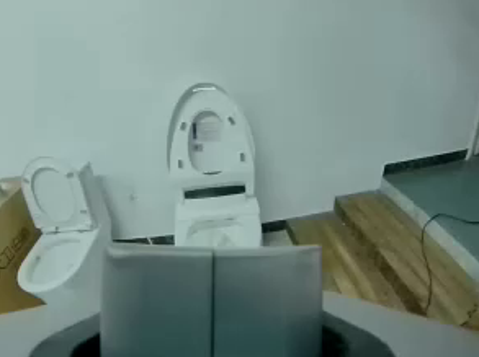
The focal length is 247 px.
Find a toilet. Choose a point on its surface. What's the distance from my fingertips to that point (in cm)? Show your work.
Where the fingertips would meet: pixel (202, 279), depth ≈ 10.7 cm
Toilet: pixel (213, 216), depth ≈ 118.9 cm
Forward = object depth - fingertip depth = 118.9 - 10.7 = 108.2 cm
Right of the fingertips ≈ -1.4 cm
Down from the fingertips ≈ 20.2 cm
Total distance = √(forward² + right² + down²) = √(108.2² + (-1.4)² + 20.2²) = 110.1 cm
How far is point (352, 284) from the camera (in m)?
1.060
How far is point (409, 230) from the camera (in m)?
1.159
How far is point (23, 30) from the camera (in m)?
1.004
